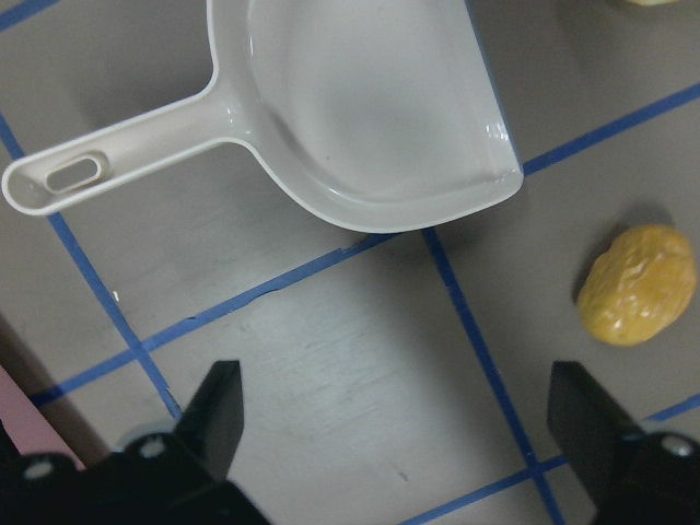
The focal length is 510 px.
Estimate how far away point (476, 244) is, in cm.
37.6
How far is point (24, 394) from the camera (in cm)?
38.2
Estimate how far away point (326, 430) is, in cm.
39.6
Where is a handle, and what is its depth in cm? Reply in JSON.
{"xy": [129, 155], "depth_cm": 31.0}
